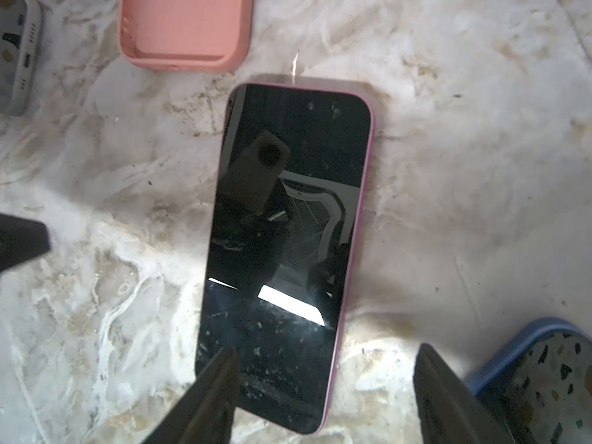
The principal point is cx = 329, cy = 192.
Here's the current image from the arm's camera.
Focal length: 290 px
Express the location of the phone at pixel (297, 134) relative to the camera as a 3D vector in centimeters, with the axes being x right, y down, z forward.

(-1.4, -2.5, 12.9)

